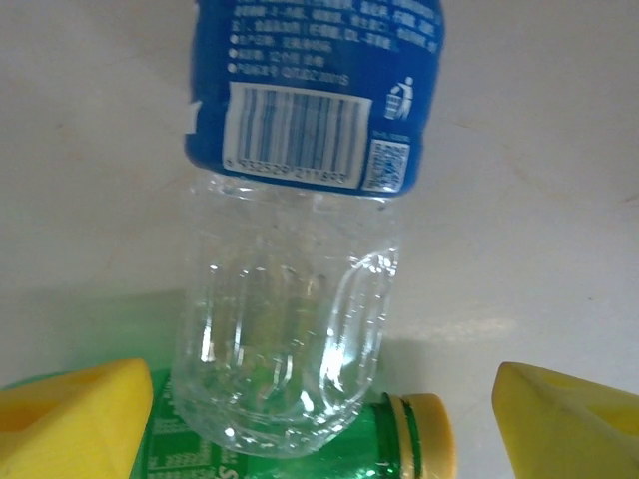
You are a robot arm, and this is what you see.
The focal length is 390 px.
If the only one of the yellow cap at x=435, y=439 and the blue-labelled bottle at x=314, y=89 left unmoved is the one nearest the lens, is the yellow cap at x=435, y=439 left unmoved? no
If the photo is rotated 90 degrees clockwise, which ends up farther right: the yellow cap at x=435, y=439 or the blue-labelled bottle at x=314, y=89? the blue-labelled bottle
Suppose the blue-labelled bottle at x=314, y=89 were placed in the yellow cap at x=435, y=439's spot. Would it appear larger in the camera image than it does now? no
In a photo editor, should I drag the yellow cap at x=435, y=439 left or right to bring it horizontally closer to the blue-labelled bottle at x=314, y=89? left
Would the horizontal pixel coordinate of the centre be smaller than that of the yellow cap at x=435, y=439? yes
